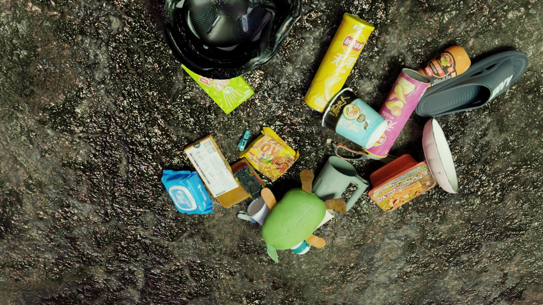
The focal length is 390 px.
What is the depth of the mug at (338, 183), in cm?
102.5
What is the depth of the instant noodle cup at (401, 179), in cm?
103.0
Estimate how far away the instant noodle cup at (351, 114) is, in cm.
89.5
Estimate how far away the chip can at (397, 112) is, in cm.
91.7
